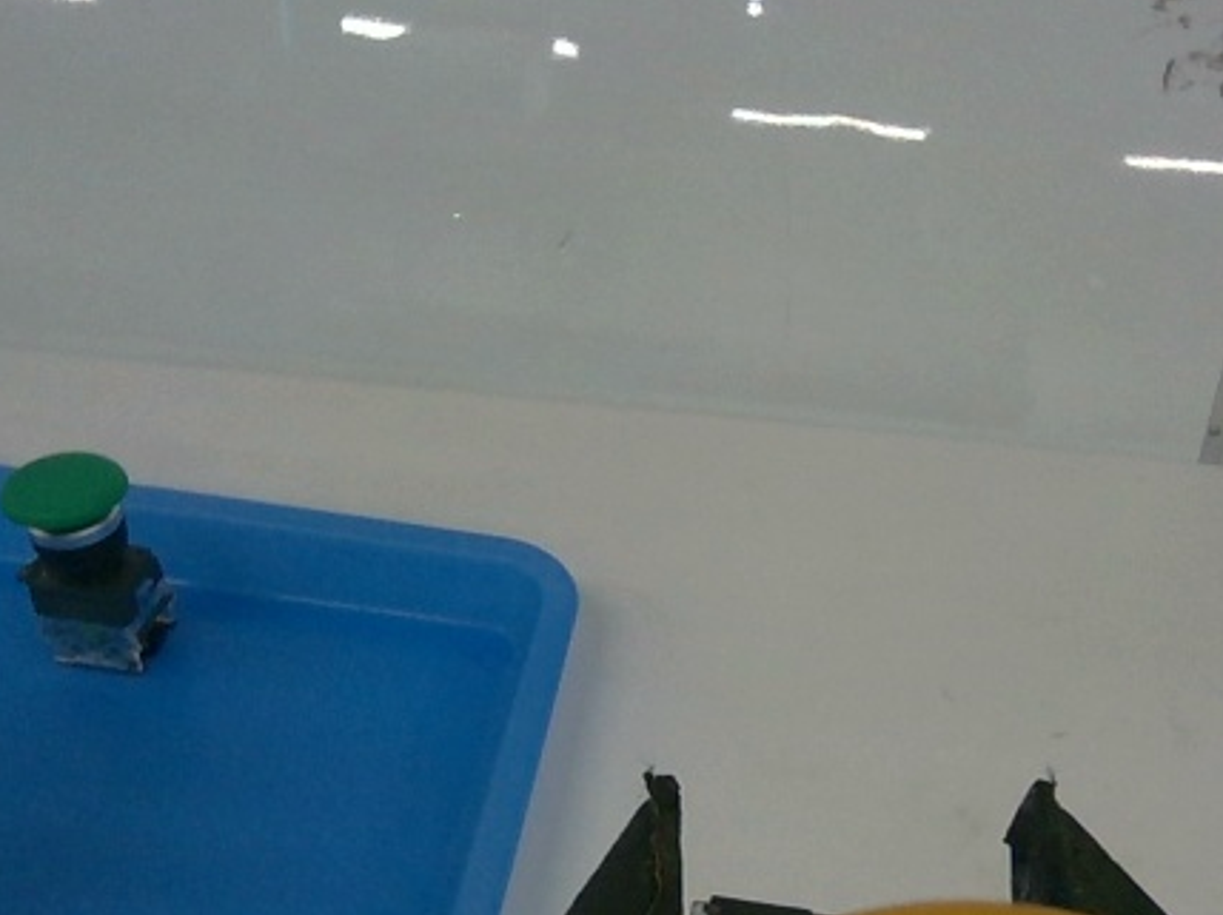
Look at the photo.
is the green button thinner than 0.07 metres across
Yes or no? yes
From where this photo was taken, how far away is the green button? 0.369 metres
